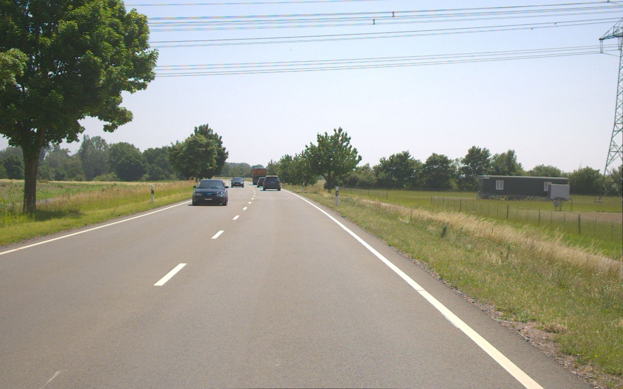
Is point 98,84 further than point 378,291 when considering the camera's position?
Yes

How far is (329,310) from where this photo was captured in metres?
12.7

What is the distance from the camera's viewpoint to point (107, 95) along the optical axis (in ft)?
123

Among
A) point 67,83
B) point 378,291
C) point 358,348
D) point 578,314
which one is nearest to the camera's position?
point 358,348

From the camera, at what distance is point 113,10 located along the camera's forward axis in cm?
3778

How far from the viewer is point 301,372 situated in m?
8.63

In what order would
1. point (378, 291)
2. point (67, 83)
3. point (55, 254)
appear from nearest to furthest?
1. point (378, 291)
2. point (55, 254)
3. point (67, 83)

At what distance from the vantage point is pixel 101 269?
1736 centimetres

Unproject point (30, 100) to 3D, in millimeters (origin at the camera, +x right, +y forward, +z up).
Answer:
(-9219, 36675, 2934)

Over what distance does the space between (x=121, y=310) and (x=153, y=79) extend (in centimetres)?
2999

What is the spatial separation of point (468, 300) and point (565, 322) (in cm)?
204

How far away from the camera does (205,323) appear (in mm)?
11367

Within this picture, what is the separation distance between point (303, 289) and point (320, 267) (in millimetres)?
3482

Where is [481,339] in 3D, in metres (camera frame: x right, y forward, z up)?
(1.63, 10.51, -1.40)

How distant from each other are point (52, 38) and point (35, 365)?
2996 centimetres

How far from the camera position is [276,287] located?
49.3 ft

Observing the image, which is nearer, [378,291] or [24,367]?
[24,367]

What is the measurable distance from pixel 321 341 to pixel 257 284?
5112 millimetres

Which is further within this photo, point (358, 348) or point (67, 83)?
point (67, 83)

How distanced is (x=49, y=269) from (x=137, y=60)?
2241 centimetres

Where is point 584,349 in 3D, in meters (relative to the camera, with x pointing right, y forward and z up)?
(2.50, 10.10, -1.44)

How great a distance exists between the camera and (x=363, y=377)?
837 centimetres

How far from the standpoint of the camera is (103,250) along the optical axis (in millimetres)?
21706
